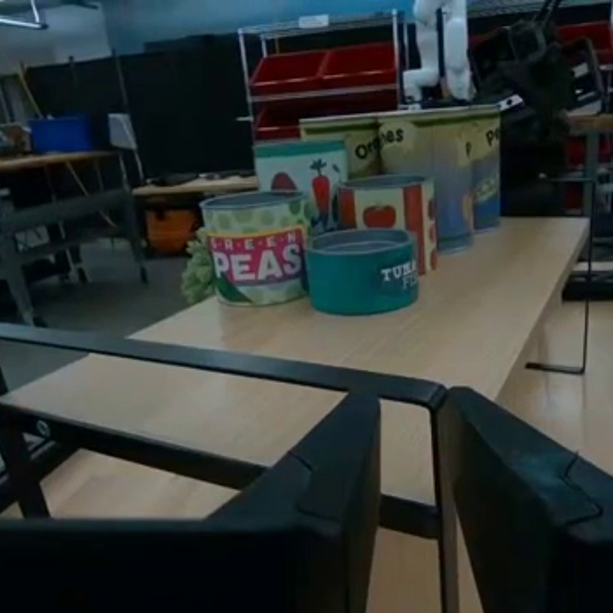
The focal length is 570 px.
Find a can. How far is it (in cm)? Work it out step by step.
Location: (257, 224)
Endpoints: (209, 252), (304, 245)
Span in pixels = sqrt((304 - 209)**2 + (252 - 245)**2) = 95 px
Physical span ~ 5.4 cm
Distance = focal length * physical span / span in pixels = 570 * 5.4 / 95 = 32.4 cm
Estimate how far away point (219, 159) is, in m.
3.911
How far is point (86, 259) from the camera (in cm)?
450.1
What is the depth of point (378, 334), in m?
0.268
